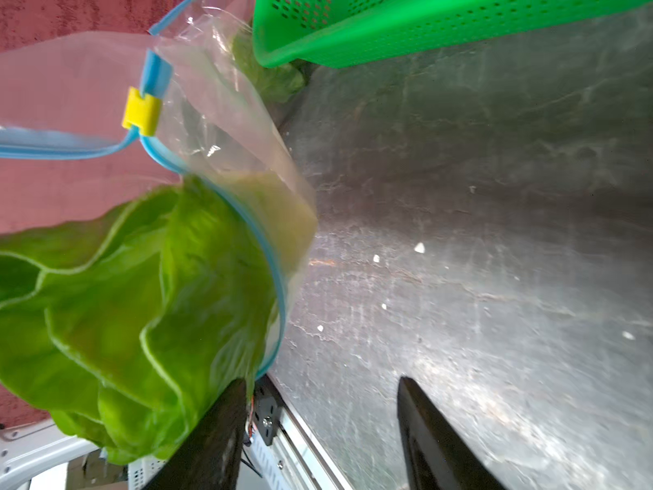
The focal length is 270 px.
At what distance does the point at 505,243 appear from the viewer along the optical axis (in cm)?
19.3

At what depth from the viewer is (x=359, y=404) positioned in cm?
28.2

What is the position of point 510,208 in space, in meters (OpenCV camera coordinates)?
(0.125, -0.023, 0.192)

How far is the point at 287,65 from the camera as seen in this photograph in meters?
0.363

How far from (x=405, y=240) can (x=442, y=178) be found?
0.190 ft

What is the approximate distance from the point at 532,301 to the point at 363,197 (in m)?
0.169

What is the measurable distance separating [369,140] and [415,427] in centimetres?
26.4

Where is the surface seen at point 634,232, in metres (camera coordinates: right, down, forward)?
(0.160, -0.006, 0.149)

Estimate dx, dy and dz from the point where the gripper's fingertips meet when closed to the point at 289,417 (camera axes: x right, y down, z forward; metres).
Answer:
(-0.048, 0.167, 0.275)

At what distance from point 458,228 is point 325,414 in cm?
24.2

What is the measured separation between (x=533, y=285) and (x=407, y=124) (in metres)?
0.161

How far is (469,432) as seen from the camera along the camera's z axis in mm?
203

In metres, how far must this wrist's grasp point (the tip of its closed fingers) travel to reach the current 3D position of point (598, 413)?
0.164

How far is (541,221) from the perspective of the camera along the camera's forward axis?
0.586 feet

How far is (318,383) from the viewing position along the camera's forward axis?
33.1 centimetres

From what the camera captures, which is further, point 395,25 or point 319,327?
point 319,327

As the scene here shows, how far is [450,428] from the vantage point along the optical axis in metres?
0.076

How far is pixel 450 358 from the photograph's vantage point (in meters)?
0.216

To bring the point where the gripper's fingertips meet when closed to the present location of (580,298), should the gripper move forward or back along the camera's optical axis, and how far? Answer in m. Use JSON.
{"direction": "forward", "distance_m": 0.067}

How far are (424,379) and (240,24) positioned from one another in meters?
0.400

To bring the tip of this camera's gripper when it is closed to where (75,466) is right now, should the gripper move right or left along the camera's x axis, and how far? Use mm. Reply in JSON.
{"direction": "left", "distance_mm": 301}

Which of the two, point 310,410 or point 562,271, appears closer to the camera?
point 562,271

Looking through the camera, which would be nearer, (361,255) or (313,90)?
(361,255)

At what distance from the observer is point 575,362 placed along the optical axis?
16.3 cm

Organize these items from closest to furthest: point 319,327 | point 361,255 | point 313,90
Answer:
1. point 361,255
2. point 319,327
3. point 313,90

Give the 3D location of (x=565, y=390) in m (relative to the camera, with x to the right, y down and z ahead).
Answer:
(0.138, 0.078, 0.166)

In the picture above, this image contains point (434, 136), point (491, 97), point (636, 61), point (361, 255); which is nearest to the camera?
point (636, 61)
